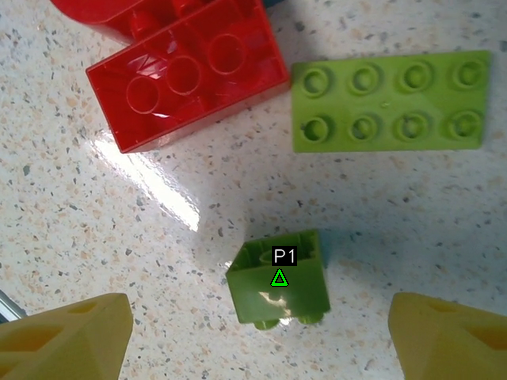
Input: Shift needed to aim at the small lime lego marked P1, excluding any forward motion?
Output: Right by 0.6 cm, up by 0.4 cm
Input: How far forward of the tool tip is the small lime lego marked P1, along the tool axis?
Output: About 0.9 cm
